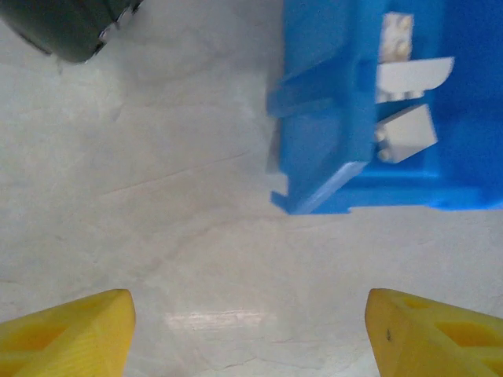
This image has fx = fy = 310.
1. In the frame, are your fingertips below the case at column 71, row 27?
yes
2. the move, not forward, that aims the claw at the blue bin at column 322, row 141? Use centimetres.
right by 3 cm / up by 3 cm
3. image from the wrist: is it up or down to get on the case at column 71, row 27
up
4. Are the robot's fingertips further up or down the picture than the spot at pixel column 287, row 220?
down
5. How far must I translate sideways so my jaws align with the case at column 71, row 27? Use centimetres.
left by 8 cm
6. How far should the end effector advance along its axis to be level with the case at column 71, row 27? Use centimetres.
~8 cm
